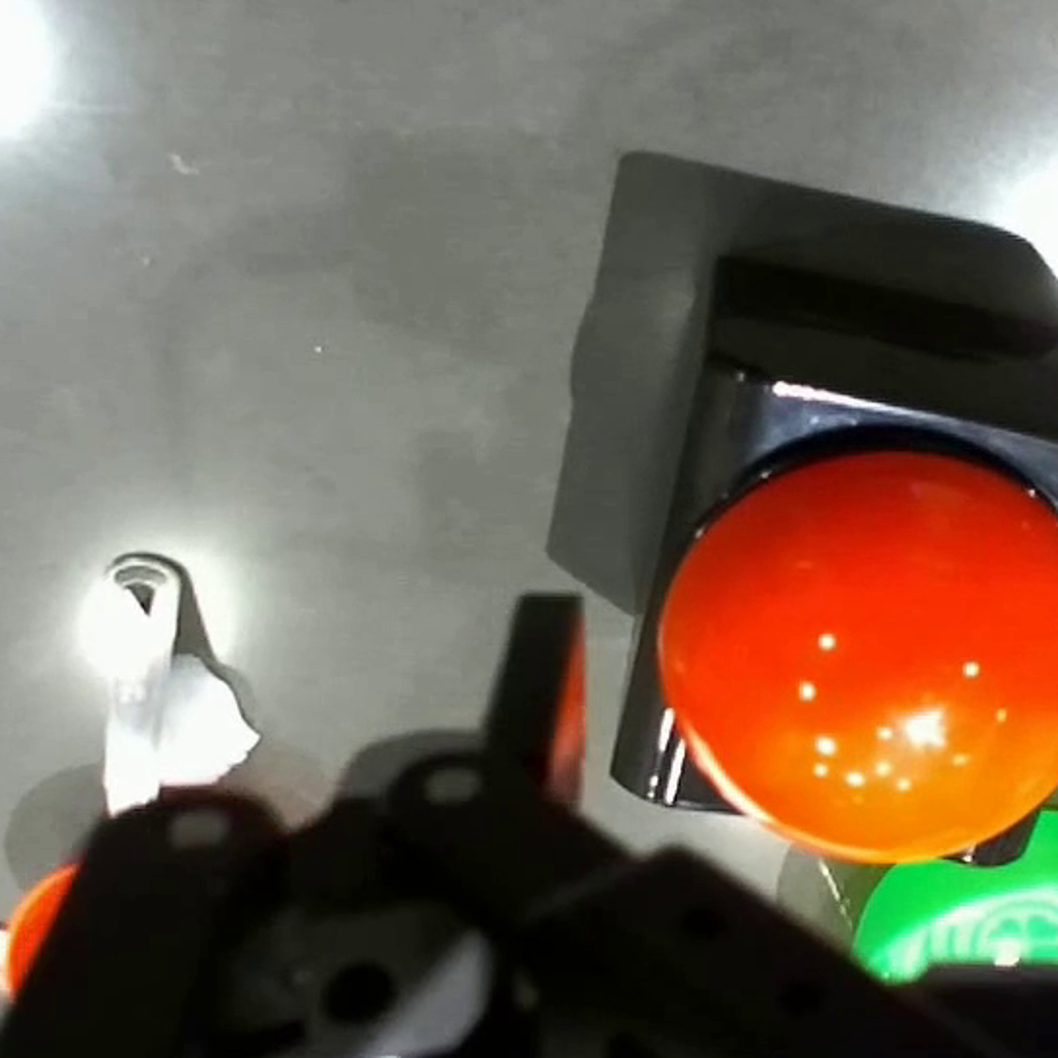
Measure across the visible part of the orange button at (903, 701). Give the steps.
Physical size ≈ 8.0 cm
Endpoints: (823, 461), (953, 850)
Size in the image = sqrt((953 - 823)^2 + (850 - 461)^2) = 410 px
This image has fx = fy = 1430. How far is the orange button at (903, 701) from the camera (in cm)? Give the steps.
Distance from the camera = focal length * physical size / size in the image = 1430 * 8.0 / 410 = 27.9 cm
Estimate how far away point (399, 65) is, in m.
0.33
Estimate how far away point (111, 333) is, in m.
0.36
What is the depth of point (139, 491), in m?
0.38
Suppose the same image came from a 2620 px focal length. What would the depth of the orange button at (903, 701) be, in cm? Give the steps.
Distance from the camera = focal length * physical size / size in the image = 2620 * 8.0 / 410 = 51.1 cm
